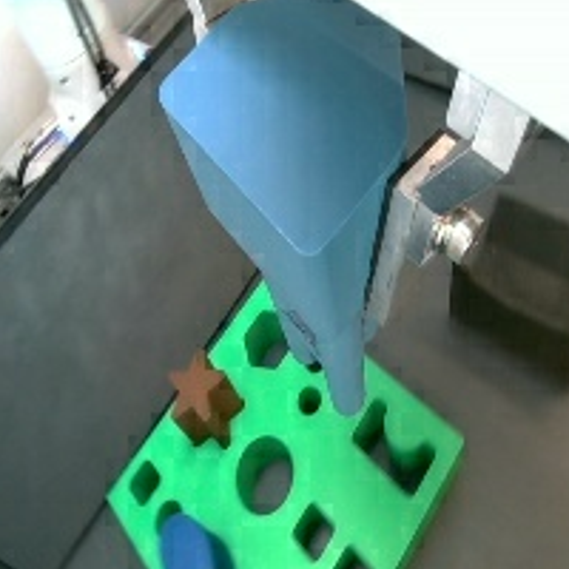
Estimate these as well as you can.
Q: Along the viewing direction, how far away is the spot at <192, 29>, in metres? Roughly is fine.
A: 0.52 metres.
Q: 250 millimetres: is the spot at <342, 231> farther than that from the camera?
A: No
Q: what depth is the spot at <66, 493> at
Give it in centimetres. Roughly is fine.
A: It's about 45 centimetres away.
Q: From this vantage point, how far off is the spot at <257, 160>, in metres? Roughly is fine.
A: 0.12 metres or so.
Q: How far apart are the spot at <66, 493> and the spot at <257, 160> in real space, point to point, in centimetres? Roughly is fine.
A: Best guess: 44 centimetres.
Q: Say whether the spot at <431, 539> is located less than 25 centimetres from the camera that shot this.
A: No
